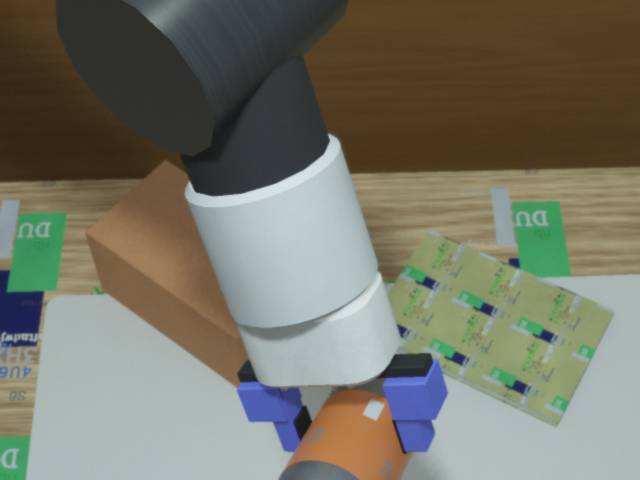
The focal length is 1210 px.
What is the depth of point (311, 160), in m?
0.499
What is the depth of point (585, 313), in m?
1.005
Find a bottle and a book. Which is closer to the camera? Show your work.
Bottle: at (350, 439), depth ≈ 55.0 cm
Book: at (496, 326), depth ≈ 99.9 cm
Depths: 55.0 < 99.9
Closer to the camera: bottle
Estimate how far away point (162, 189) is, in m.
0.991
